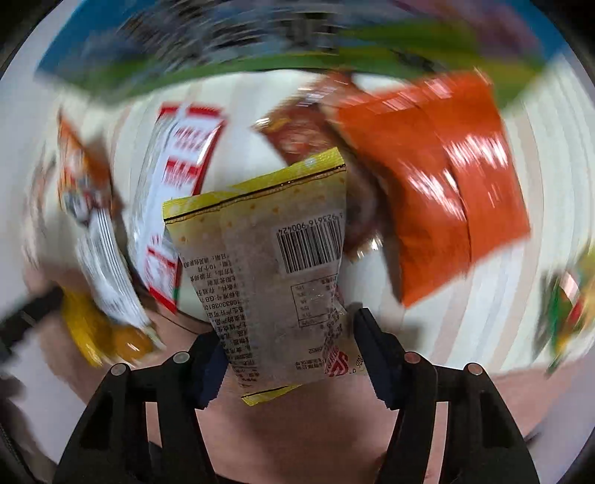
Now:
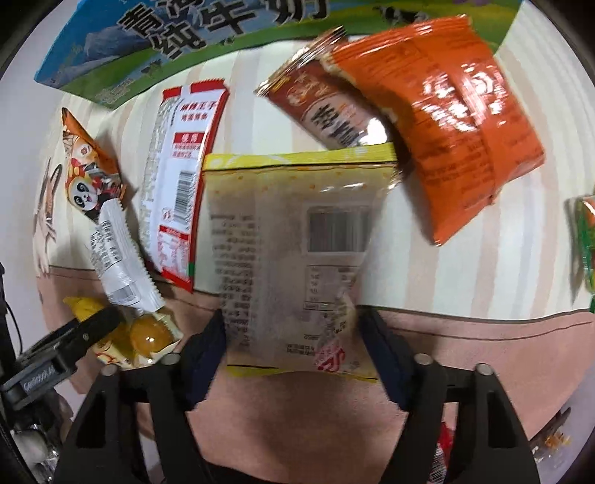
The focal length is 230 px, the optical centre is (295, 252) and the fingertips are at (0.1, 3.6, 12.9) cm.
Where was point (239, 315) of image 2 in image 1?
[241, 351]
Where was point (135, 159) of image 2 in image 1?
[128, 173]
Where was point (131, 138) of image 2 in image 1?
[125, 150]
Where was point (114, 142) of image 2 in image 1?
[108, 149]
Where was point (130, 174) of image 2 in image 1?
[122, 187]
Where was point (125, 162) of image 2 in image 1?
[117, 174]
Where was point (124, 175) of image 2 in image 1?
[116, 187]
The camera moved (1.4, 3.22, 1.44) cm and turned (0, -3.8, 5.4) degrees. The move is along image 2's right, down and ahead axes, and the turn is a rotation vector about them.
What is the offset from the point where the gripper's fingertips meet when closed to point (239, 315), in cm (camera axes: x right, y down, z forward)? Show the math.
Same point in image 1: (241, 351)
Lens distortion: too large to triangulate
Depth ~ 11.1 cm
Right of the camera ~ -2.8 cm
Down from the camera ~ 3.2 cm
From the fingertips = (right, down, depth) - fingertips = (-2.8, 3.2, 11.1) - (0.1, 3.6, 12.9) = (-2.9, -0.4, -1.8) cm
If I closed now, would that point be between the fingertips? maybe
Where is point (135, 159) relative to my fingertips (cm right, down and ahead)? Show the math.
Same point in image 1: (128, 173)
Lens distortion: too large to triangulate
Depth ~ 13.6 cm
Right of the camera ~ -12.5 cm
Down from the camera ~ -7.3 cm
From the fingertips = (right, down, depth) - fingertips = (-12.5, -7.3, 13.6) - (0.1, 3.6, 12.9) = (-12.6, -10.9, 0.7) cm
If I closed now, would that point be between the fingertips? no
